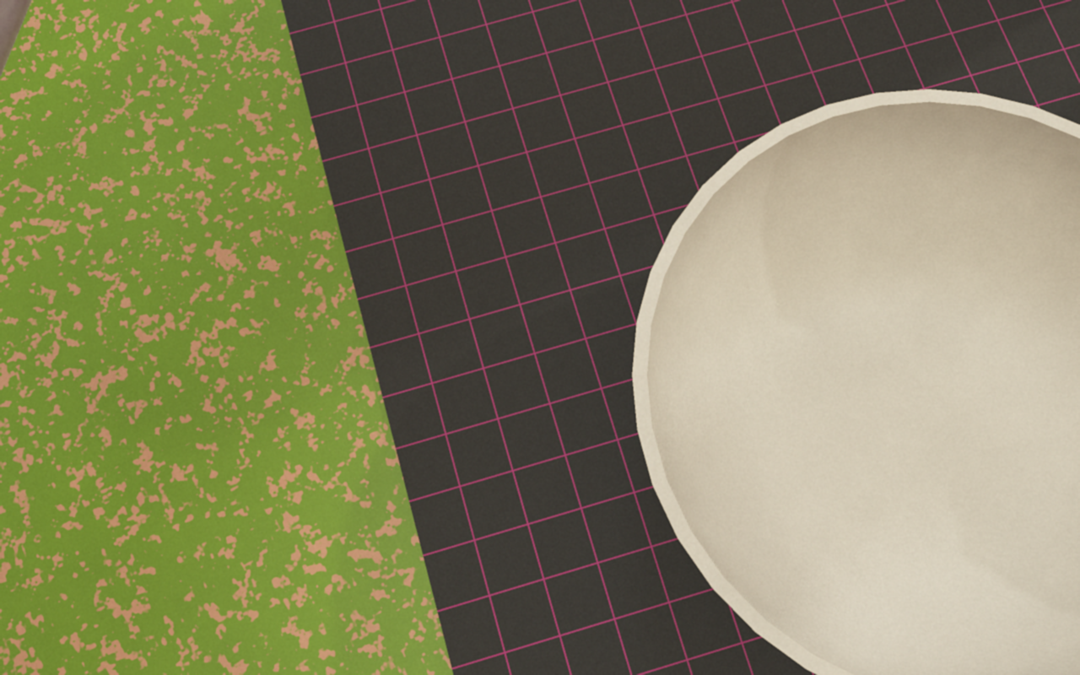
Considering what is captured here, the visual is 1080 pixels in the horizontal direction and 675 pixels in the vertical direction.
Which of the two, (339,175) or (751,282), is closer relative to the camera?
(751,282)

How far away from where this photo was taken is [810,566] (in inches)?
8.54

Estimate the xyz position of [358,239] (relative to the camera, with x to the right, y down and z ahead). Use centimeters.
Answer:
(-4.6, -2.5, 24.9)

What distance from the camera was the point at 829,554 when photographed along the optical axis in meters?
0.220

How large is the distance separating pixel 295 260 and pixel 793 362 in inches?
4.97

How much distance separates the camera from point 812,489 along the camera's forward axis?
226 millimetres

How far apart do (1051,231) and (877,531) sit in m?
0.081

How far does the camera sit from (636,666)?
0.221 m

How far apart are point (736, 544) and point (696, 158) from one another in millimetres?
100

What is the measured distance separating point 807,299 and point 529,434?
0.075 meters

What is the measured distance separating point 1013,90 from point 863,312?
76 millimetres

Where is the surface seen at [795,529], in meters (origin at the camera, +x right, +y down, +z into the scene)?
(0.058, 0.044, 0.222)

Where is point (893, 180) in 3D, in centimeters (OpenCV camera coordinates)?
(8.4, -3.7, 23.2)

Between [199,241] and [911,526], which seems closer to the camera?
[911,526]

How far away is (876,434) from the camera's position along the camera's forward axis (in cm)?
22.9

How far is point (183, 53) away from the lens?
0.868ft

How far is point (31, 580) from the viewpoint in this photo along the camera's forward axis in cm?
23.0

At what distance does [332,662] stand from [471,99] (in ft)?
0.475

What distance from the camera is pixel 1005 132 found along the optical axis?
21.8 centimetres

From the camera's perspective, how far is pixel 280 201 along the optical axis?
0.253m

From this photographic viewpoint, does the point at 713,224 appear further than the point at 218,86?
No
